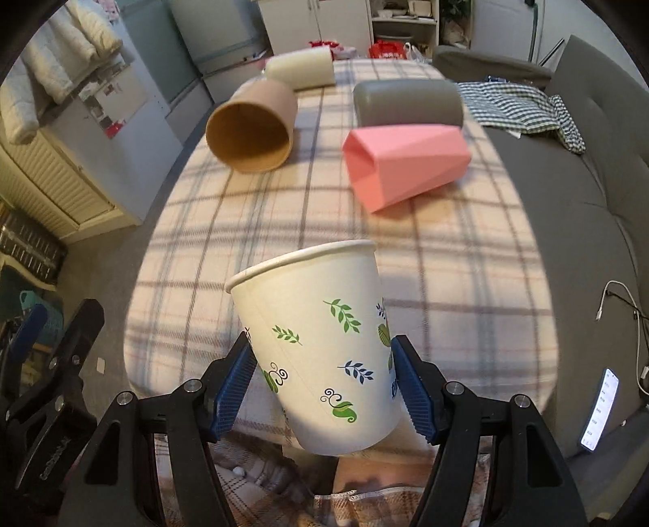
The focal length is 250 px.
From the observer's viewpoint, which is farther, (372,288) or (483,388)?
(483,388)

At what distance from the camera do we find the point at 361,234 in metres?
0.192

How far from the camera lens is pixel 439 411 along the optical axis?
6.4cm

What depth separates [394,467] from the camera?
4.55 inches

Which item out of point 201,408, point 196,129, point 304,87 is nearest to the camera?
point 201,408

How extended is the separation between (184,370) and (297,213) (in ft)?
0.535

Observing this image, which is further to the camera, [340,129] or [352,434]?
[340,129]

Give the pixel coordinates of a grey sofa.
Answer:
(588, 195)

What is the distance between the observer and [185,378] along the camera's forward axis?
164 millimetres

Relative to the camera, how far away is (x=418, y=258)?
6.92 inches

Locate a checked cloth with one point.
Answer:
[523,106]

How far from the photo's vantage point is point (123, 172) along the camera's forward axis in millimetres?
850

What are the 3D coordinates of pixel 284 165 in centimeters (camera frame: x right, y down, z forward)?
(-4.2, -11.3, 24.4)

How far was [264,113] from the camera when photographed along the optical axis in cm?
25.0

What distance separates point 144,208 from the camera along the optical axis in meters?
1.034

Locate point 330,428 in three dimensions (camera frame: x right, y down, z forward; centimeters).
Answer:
(0.3, 6.1, 8.4)

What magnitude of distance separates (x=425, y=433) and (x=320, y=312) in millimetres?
55

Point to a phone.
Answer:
(600,410)

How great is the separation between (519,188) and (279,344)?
615mm

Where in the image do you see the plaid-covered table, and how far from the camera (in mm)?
(467, 260), 168 mm

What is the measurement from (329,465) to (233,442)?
2.62 inches
